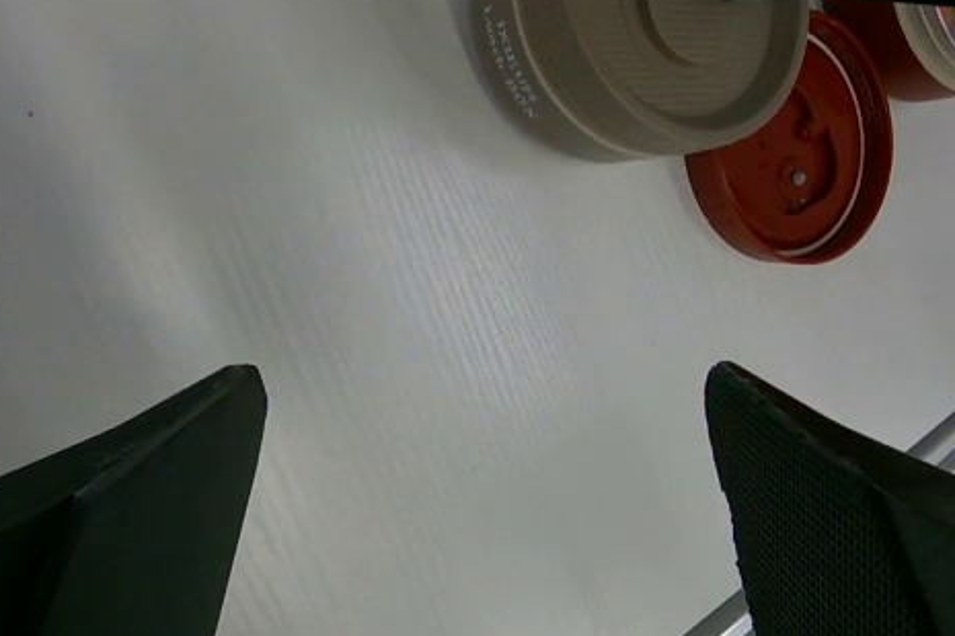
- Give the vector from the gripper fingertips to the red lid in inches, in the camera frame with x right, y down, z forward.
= (5.9, -2.4, 8.9)
